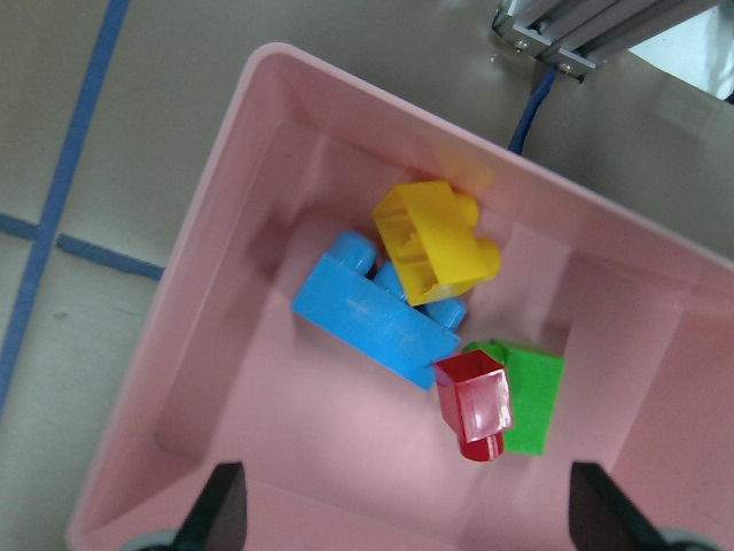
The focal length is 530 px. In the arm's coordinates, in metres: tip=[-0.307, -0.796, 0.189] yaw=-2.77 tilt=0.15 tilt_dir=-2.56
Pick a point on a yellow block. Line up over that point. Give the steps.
Yellow block: pixel (424, 220)
Going straight down, the gripper lands at: (351, 345)
Offset right in the picture ≈ 0.036 m
Offset up in the picture ≈ 0.077 m
Picture right, in the arm's axes = (cos(yaw), sin(yaw)) = (cos(-2.77), sin(-2.77)) = (-0.932, -0.363)
Picture up, in the arm's axes = (-sin(yaw), cos(yaw)) = (0.363, -0.932)
Move = offset right × picture right + offset up × picture up = 0.036 × (-0.932, -0.363) + 0.077 × (0.363, -0.932) = (-0.006, -0.085) m
New position = tip + move = (-0.307, -0.796) + (-0.006, -0.085) = (-0.313, -0.881) m
Length of the move = √((-0.006)² + (-0.085)²) = 0.085 m
Lined up already (within 0.02 m)? 0.085 ≥ 0.02, so no
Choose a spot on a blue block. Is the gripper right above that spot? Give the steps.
Blue block: pixel (365, 312)
Going straight down, the gripper lands at: (351, 345)
Offset right in the picture ≈ 0.005 m
Offset up in the picture ≈ 0.026 m
Picture right, in the arm's axes = (cos(yaw), sin(yaw)) = (cos(-2.77), sin(-2.77)) = (-0.932, -0.363)
Picture up, in the arm's axes = (-sin(yaw), cos(yaw)) = (0.363, -0.932)
Move = offset right × picture right + offset up × picture up = 0.005 × (-0.932, -0.363) + 0.026 × (0.363, -0.932) = (0.005, -0.026) m
New position = tip + move = (-0.307, -0.796) + (0.005, -0.026) = (-0.302, -0.822) m
Length of the move = √(0.005² + (-0.026)²) = 0.026 m
Lined up (within 0.02 m)? 0.026 ≥ 0.02, so no
